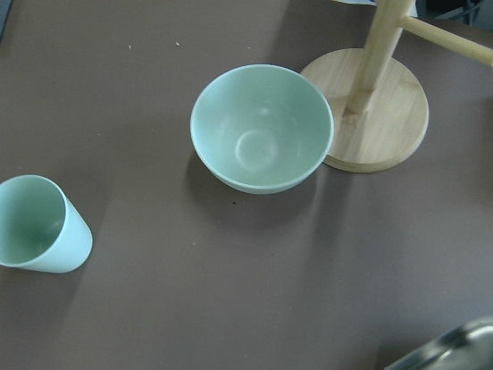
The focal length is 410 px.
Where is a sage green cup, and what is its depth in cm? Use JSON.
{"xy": [29, 228], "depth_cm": 39.9}
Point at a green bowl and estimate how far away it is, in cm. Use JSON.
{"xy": [263, 122], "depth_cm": 43.7}
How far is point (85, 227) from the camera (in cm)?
39.6
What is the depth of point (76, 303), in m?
0.394
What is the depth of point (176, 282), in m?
0.396
